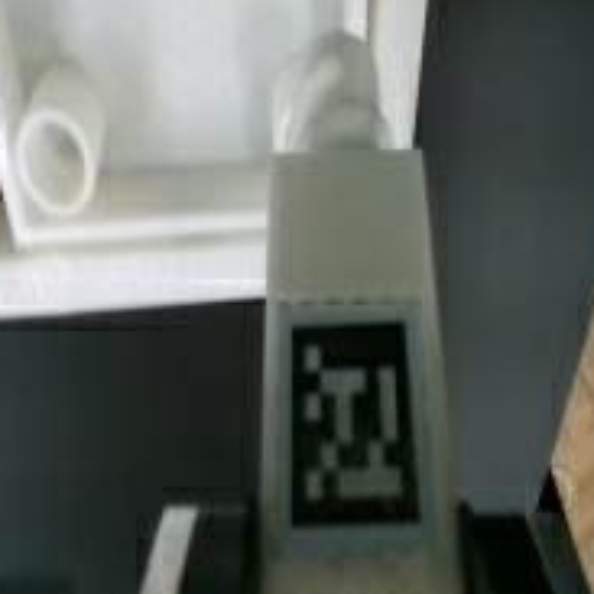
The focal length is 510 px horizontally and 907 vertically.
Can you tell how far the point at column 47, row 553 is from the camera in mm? 381
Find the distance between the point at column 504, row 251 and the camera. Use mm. 308
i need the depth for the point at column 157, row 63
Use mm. 250
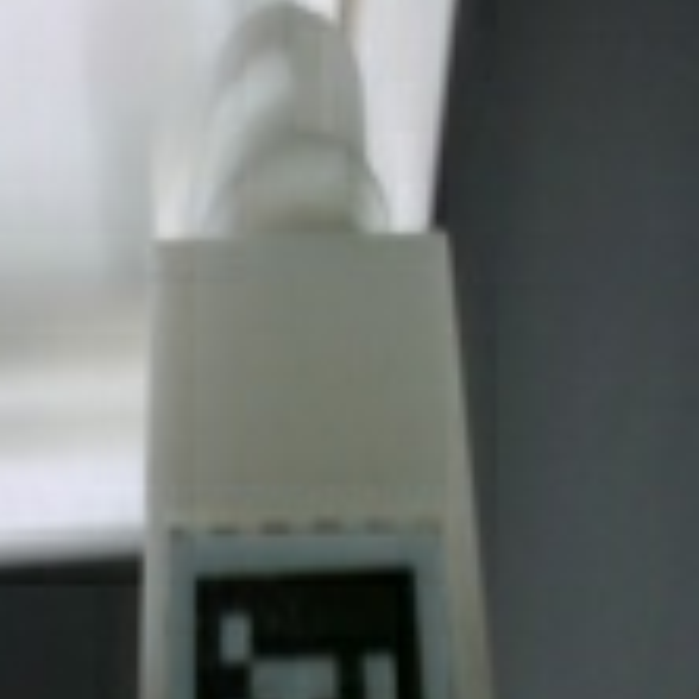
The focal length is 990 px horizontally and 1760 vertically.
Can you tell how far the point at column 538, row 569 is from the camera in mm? 316
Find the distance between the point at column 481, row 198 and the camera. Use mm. 274
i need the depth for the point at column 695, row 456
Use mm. 314
